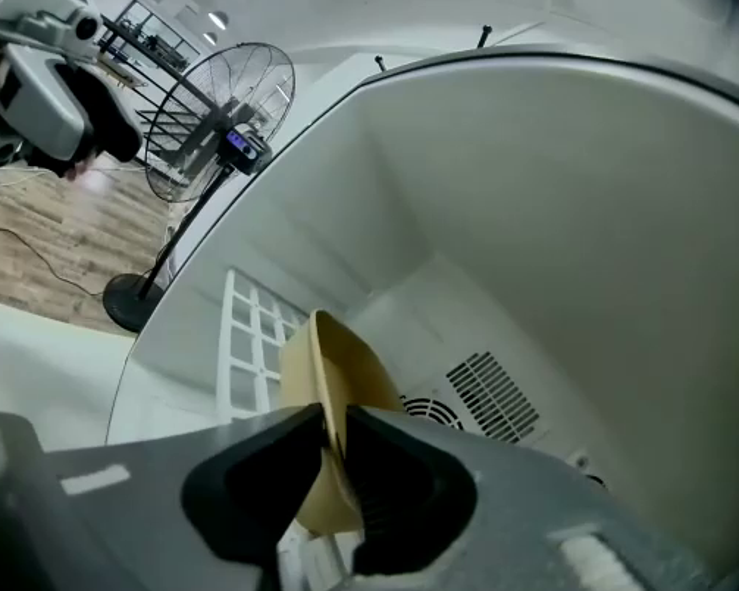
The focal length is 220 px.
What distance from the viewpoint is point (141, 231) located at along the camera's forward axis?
3.818ft

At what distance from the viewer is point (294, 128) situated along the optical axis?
42.06 inches

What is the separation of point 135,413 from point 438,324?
14.88 inches

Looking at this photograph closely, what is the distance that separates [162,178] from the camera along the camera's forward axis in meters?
1.672

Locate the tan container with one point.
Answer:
[325, 372]

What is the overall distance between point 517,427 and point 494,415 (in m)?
0.022

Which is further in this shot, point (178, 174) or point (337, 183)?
point (178, 174)

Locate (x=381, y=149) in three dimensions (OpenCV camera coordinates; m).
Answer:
(0.013, -0.125, 0.174)

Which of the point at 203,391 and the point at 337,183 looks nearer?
the point at 337,183

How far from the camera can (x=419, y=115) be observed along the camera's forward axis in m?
0.112

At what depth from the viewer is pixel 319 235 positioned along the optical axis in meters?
0.209

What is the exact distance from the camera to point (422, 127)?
0.119m

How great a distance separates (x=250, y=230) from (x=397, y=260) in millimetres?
168

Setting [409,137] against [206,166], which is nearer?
[409,137]

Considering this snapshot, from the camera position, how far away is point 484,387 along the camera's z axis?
0.189 m

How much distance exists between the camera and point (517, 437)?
0.506 ft

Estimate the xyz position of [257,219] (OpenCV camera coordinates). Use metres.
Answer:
(-0.096, -0.068, 0.174)

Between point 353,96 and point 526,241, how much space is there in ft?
0.531
